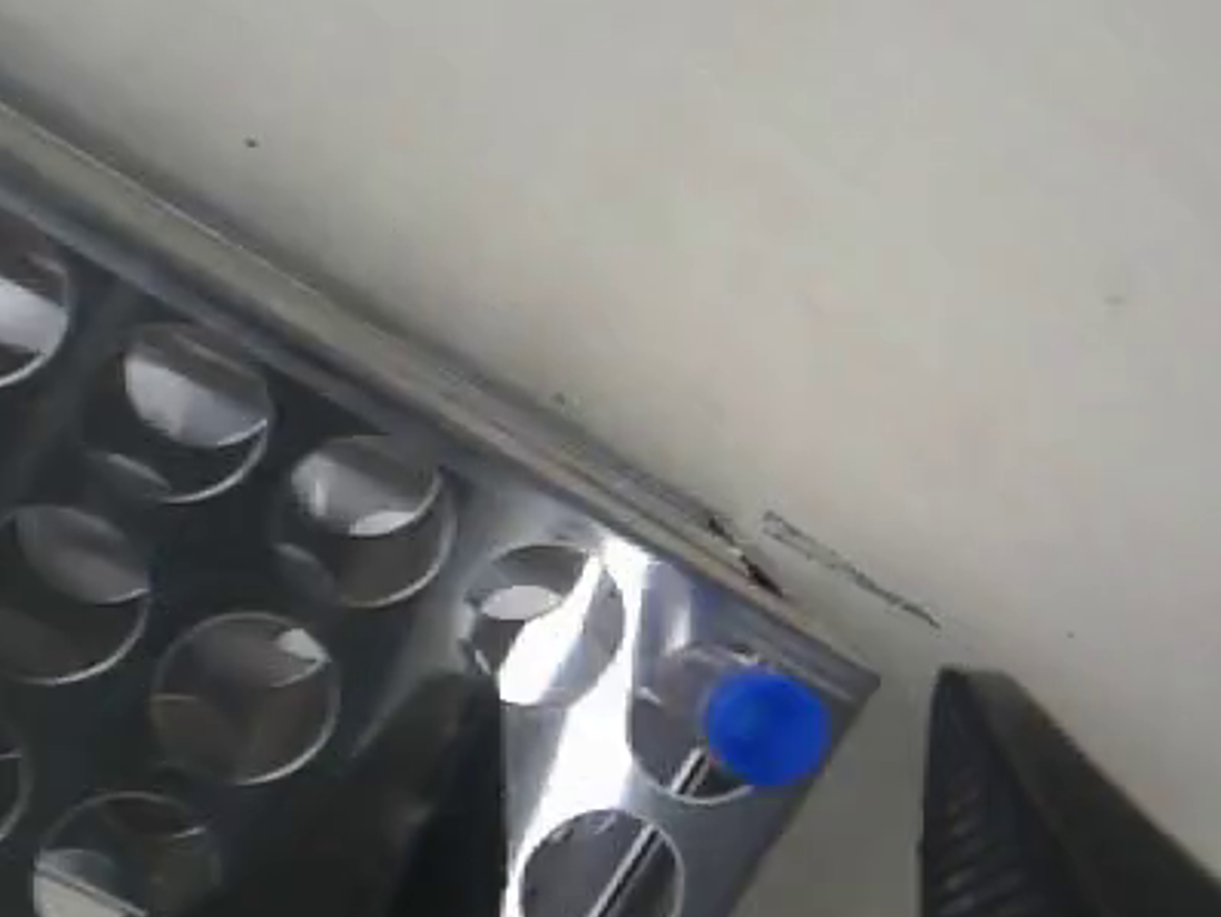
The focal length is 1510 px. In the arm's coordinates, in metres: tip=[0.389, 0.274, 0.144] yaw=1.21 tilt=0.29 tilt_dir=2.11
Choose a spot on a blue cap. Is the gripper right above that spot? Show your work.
Blue cap: at (765, 716)
Where the gripper would land: (609, 551)
Error right in the image ≈ 0.014 m
Error up in the image ≈ -0.011 m
Image right, in the arm's axes = (cos(yaw), sin(yaw)) = (cos(1.21), sin(1.21)) = (0.353, 0.936)
Image up, in the arm's axes = (-sin(yaw), cos(yaw)) = (-0.936, 0.353)
Move = error right × image right + error up × image up = 0.014 × (0.353, 0.936) + (-0.011) × (-0.936, 0.353) = (0.015, 0.009) m
Goal = tip + move = (0.389, 0.274) + (0.015, 0.009) = (0.404, 0.283) m
Distance to move = √(0.015² + 0.009²) = 0.017 m
Lined up (within 0.02 m)? 0.017 < 0.02, so yes
